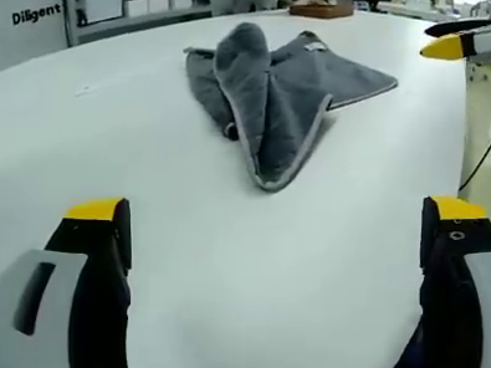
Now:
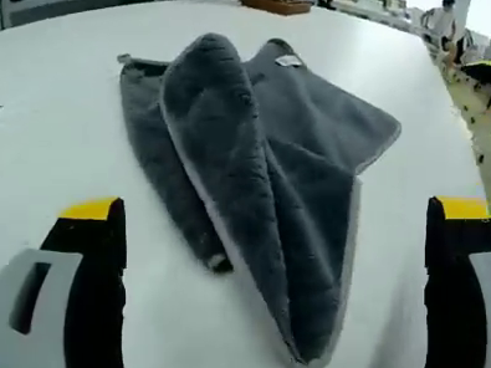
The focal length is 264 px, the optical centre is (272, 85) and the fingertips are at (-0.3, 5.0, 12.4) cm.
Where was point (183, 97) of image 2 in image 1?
[226, 60]
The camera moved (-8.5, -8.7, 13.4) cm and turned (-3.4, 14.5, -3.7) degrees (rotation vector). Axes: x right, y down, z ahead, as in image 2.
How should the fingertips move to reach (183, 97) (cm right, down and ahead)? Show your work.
In image 1: (226, 60)
Lens distortion: small
With the camera's turn undone = (226, 60) rotated by (3.4, -14.5, 3.7) degrees = (154, 36)
Parallax in y = 36 − 97 = -61 px
Pixels from centre = 36 − 85 = -49 px
Depth = (focal length × move down − pixels from centre × move ahead) / parallax = (264 × (-8.7) − (-49) × 13.4) / (-61) = (-2296.8 − (-656.6)) / (-61) = -1640.2 / (-61) = 26.9 cm
Right of the camera ≈ -9.5 cm
Down from the camera ≈ 1.3 cm
Offset = (right, down, depth) − fingertips = (-9.5, 1.3, 26.9) − (-0.3, 5.0, 12.4) = (-9.2, -3.7, 14.5) cm
Between the fingers? no
